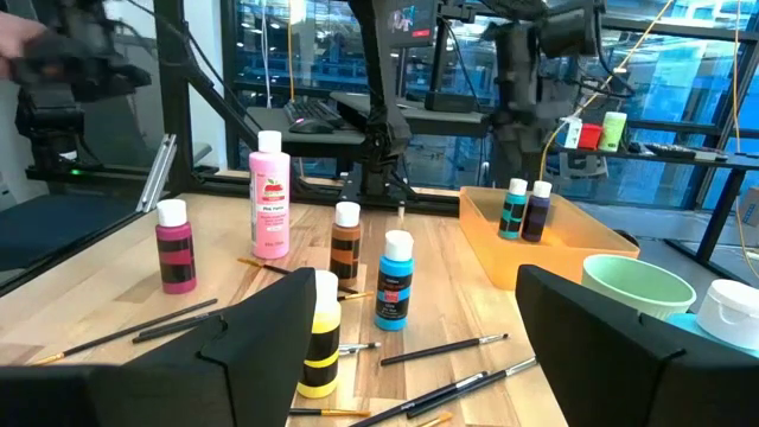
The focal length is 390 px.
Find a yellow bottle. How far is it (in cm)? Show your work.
Position in the image: (317, 383)
Edges: (314, 397), (334, 275)
Size in the image = √((334 − 314)² + (397 − 275)²) = 124 px
Physical size ≈ 9.8 cm
Depth = focal length × physical size ÷ size in the image = 390 × 9.8 ÷ 124 = 30.8 cm
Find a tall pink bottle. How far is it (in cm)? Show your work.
Position in the image: (269, 160)
Edges: (269, 131), (269, 257)
Size in the image = 257 − 131 = 126 px
Physical size ≈ 16.3 cm
Depth = focal length × physical size ÷ size in the image = 390 × 16.3 ÷ 126 = 50.5 cm
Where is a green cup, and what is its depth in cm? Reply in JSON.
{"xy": [623, 278], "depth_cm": 35.1}
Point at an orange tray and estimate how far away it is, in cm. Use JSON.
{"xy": [578, 237], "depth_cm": 60.3}
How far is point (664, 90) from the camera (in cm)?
344.8
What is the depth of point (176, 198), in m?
0.698
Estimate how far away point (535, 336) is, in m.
0.095
